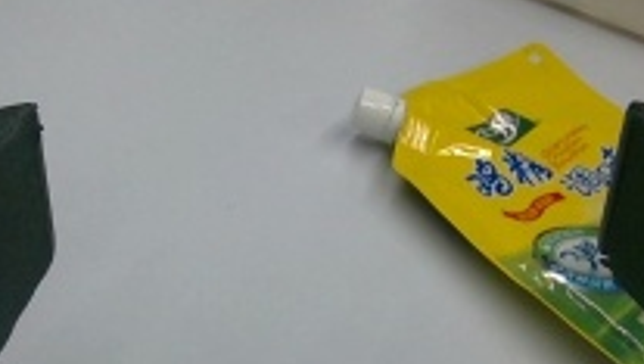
### need distance the spot at pixel <98, 175> to the yellow spout pouch seen at <558, 215>
Answer in millimetres.
190 mm

### the camera and the yellow spout pouch seen at <558, 215> more than 400 mm apart?
No

### Work out which of the spot at pixel <402, 148> and the spot at pixel <234, 14> is closer to the camera.
The spot at pixel <402, 148>

### between the spot at pixel <340, 225> and the spot at pixel <163, 10> which is further from camera
The spot at pixel <163, 10>

